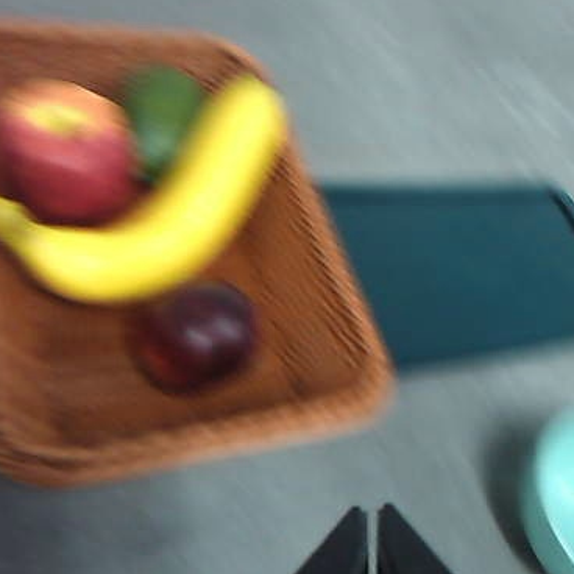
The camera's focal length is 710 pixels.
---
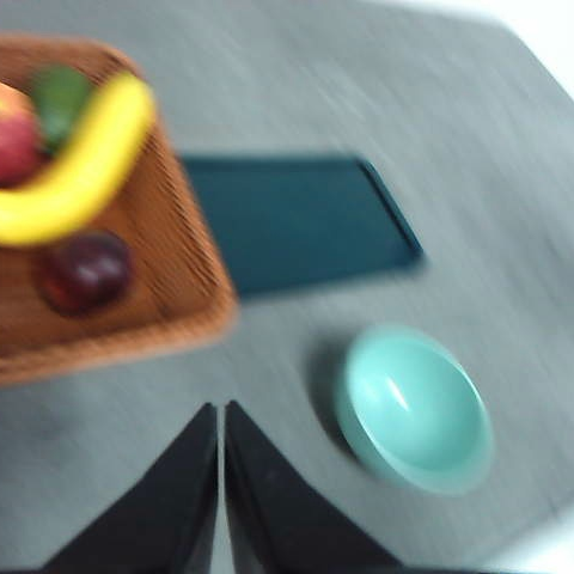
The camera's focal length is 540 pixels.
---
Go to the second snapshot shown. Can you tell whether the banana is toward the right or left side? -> left
